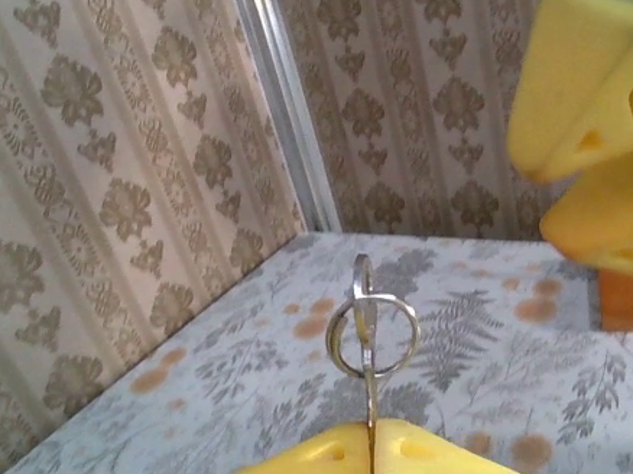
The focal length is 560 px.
Q1. How far is it from the surface at column 422, row 32 over to the surface at column 444, row 52? Tell me briefly.
A1. Around 3.6 cm.

Q2. Of the surface at column 2, row 445 and the surface at column 444, row 52, which has the smaller depth? Answer in a sentence.
A2. The surface at column 2, row 445 sits closer.

Q3. How far back from the lens is the surface at column 330, row 204? Answer in a sentence.
A3. I'd say 88.3 cm.

Q4. Depth to the surface at column 458, row 90, please. Tell me briefly.
A4. Somewhere near 67.7 cm.

